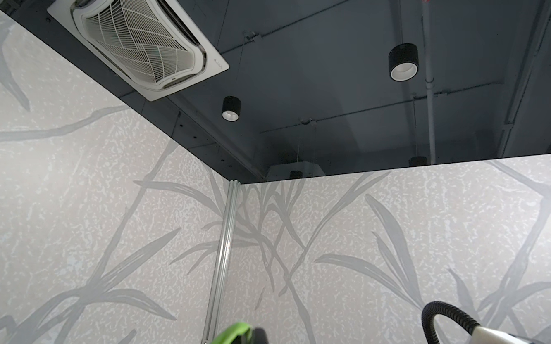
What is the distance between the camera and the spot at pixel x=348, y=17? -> 272.8 cm from the camera.
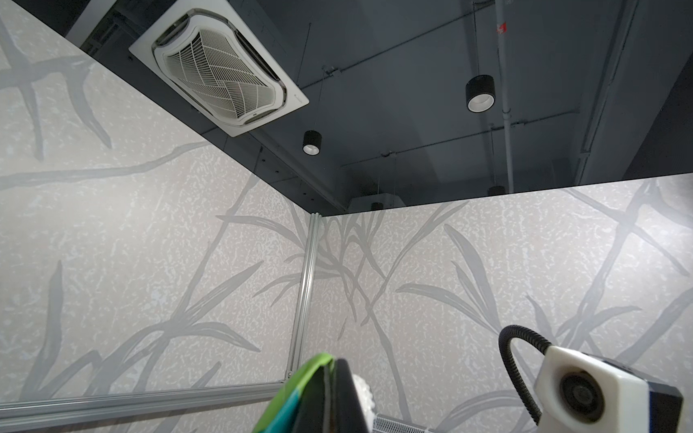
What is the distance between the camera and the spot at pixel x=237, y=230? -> 76.0 cm from the camera.
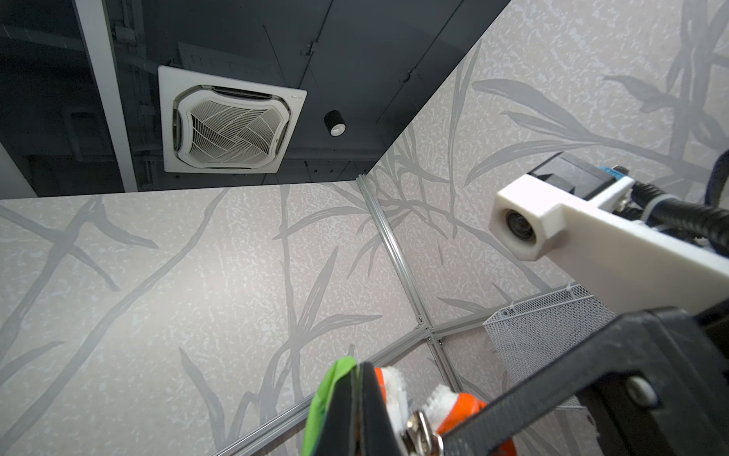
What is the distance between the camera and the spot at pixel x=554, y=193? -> 12.6 cm from the camera.
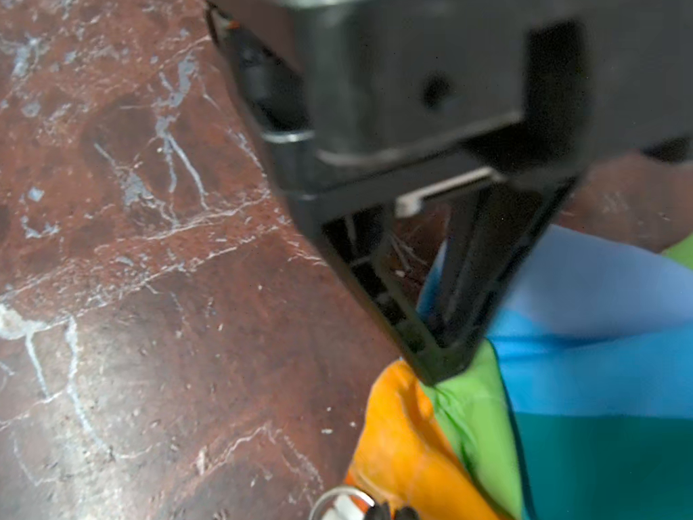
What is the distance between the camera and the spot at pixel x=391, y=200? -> 7.8 cm from the camera.
